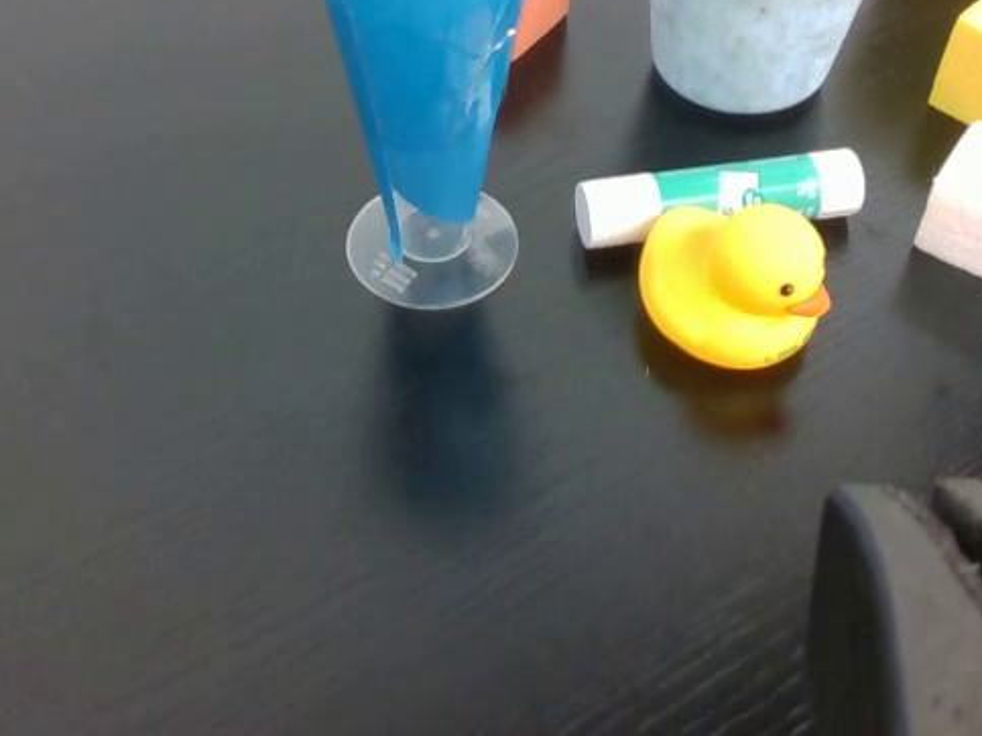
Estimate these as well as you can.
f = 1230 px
(1) which direction does the yellow rubber duck have to move sideways to be centered in the pic? Format: JSON
Solution: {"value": "left"}
(2) Is the measured width of the yellow rubber duck below 1 in? Format: JSON
Solution: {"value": false}
